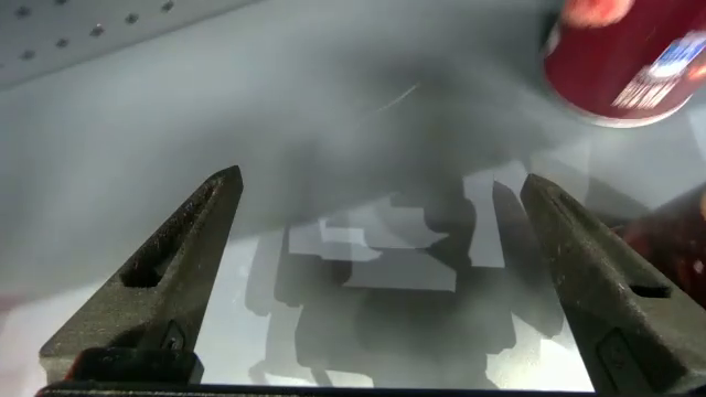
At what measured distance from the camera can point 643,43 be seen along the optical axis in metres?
0.121

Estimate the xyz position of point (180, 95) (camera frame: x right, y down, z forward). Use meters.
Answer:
(-0.106, -0.066, 0.220)

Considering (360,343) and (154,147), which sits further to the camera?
(154,147)

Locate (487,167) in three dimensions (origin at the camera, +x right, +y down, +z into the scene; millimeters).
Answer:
(63, -17, 169)

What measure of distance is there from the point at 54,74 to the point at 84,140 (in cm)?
7.2

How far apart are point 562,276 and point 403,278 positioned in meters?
0.068

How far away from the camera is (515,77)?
18.3 centimetres

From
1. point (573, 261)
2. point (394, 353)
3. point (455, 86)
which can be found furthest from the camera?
point (455, 86)

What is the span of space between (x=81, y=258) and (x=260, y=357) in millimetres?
116

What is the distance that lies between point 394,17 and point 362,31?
0.83 inches

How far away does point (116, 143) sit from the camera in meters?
0.214

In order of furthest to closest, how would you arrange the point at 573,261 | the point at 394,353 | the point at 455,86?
the point at 455,86 → the point at 394,353 → the point at 573,261

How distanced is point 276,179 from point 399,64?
0.093 m

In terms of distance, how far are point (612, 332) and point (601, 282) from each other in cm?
1.1

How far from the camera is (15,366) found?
171 millimetres

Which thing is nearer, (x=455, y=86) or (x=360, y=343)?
(x=360, y=343)

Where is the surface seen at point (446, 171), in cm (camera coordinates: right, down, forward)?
(4.4, -1.5, 17.1)

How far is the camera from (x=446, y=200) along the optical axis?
0.167m

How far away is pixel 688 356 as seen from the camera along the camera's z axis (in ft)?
0.214

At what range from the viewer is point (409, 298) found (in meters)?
0.154

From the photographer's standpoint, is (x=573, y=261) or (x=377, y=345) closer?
(x=573, y=261)

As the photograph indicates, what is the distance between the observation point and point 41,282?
18.7cm

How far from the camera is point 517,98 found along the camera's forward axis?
0.179 m
